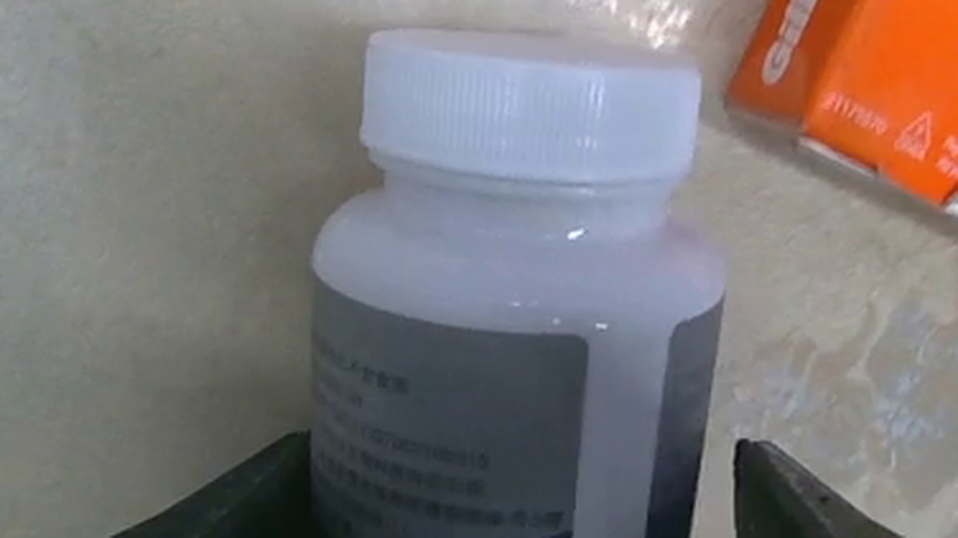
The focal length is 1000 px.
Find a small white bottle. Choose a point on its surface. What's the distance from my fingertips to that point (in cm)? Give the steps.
Where the fingertips would meet: pixel (527, 468), depth ≈ 14.8 cm
Small white bottle: pixel (518, 424), depth ≈ 10.1 cm
Forward = object depth - fingertip depth = 10.1 - 14.8 = -4.7 cm
Right of the fingertips ≈ 0.2 cm
Down from the fingertips ≈ -1.2 cm
Distance = √(forward² + right² + down²) = √((-4.7)² + 0.2² + (-1.2)²) = 4.9 cm
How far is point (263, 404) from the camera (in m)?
0.146
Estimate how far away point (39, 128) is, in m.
0.125
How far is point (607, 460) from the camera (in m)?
0.105
